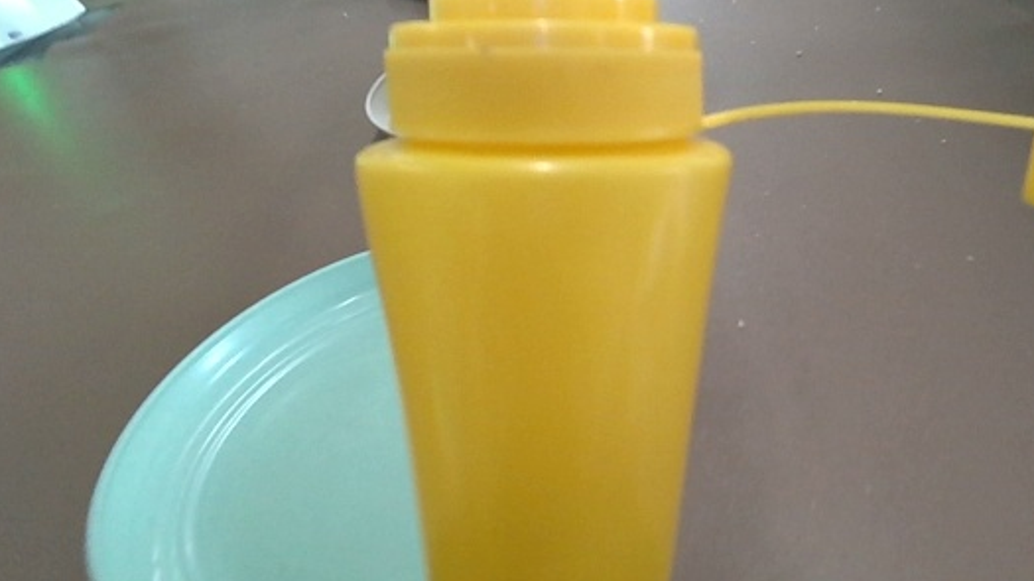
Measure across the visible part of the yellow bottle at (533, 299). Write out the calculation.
True span ≈ 3.7 cm
Edge pixels: (383, 299), (706, 299)
Apparent span = 706 - 383 = 323 px
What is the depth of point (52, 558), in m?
0.28
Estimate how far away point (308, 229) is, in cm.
42.7
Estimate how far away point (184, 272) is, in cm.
41.6
